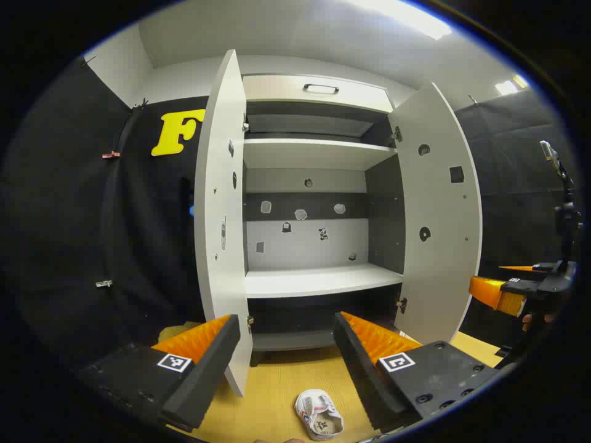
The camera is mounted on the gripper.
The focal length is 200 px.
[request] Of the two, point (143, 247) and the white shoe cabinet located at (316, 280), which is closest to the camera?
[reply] Out of point (143, 247) and the white shoe cabinet located at (316, 280), closest to the camera is the white shoe cabinet located at (316, 280).
